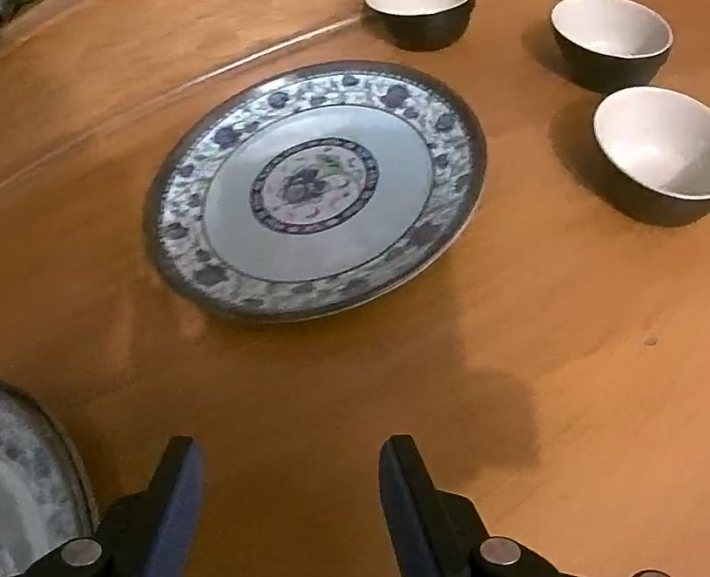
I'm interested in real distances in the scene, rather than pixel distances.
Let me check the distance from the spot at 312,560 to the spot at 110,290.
~15.0 cm
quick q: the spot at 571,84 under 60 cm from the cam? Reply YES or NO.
YES
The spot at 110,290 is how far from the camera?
~22.5 cm
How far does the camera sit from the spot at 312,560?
~14.7 cm
